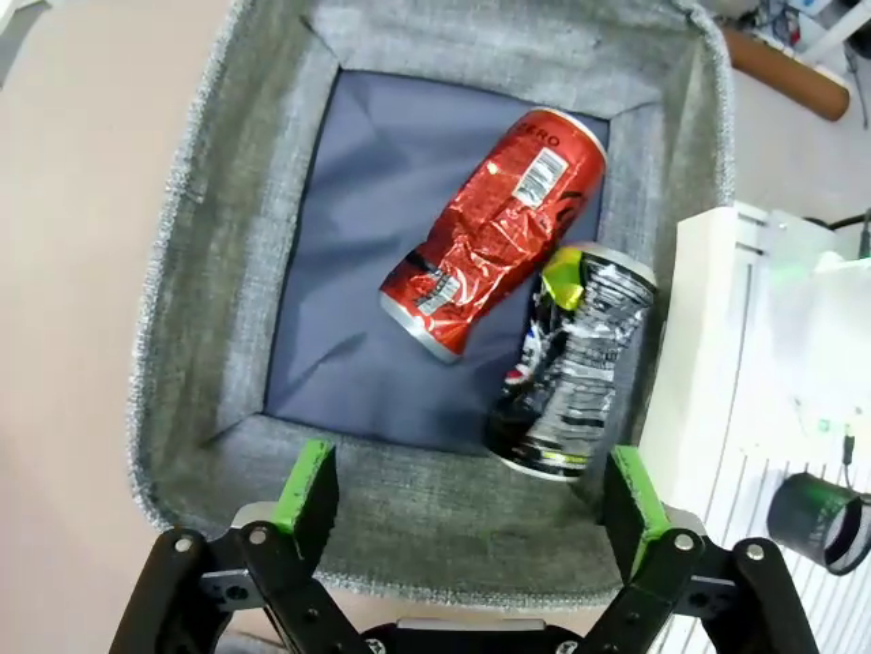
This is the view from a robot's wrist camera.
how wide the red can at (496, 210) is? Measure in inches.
2.0
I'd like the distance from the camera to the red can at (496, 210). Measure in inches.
8.5
